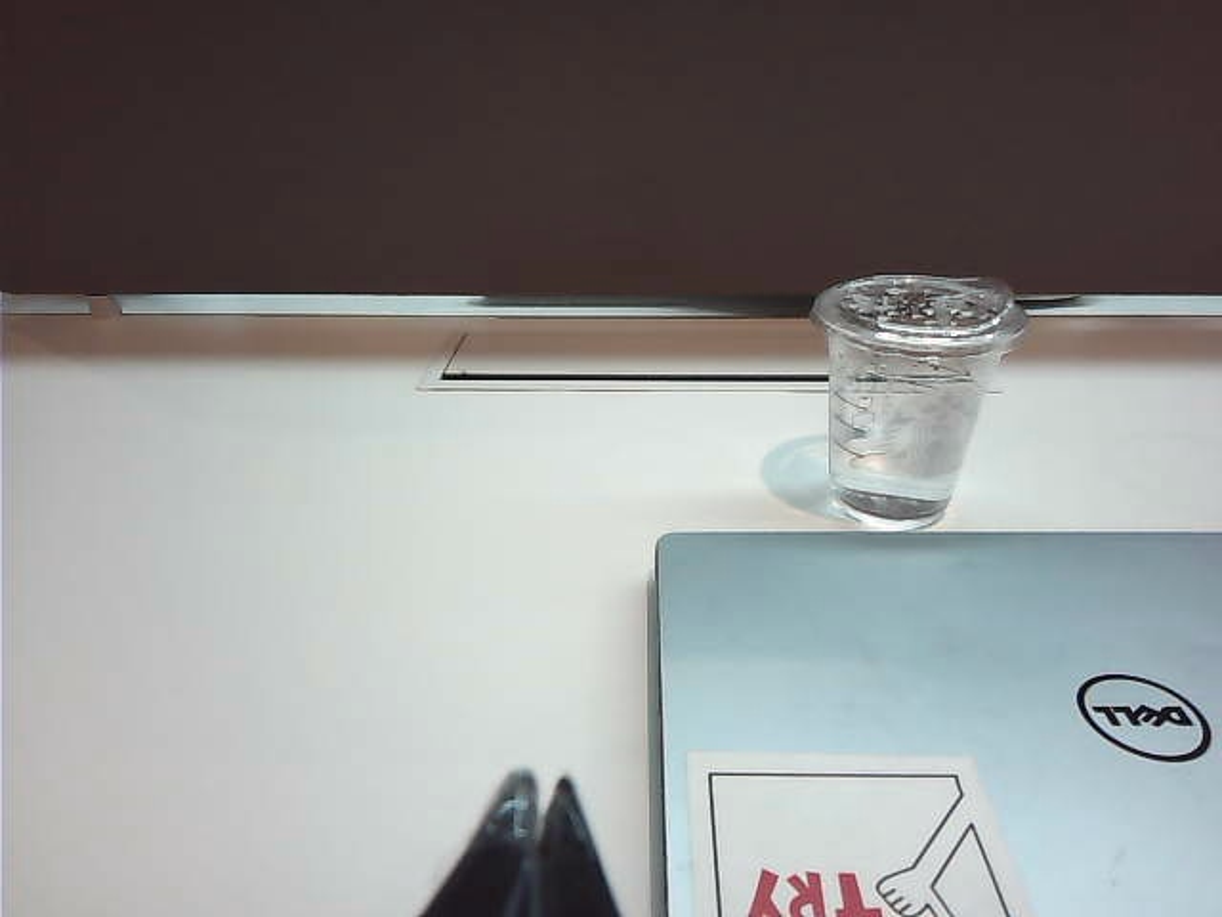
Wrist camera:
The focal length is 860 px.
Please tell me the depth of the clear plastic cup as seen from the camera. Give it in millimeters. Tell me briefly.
Depth: 381 mm.

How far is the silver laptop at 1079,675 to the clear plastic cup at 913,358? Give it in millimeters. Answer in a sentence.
It's about 144 mm.

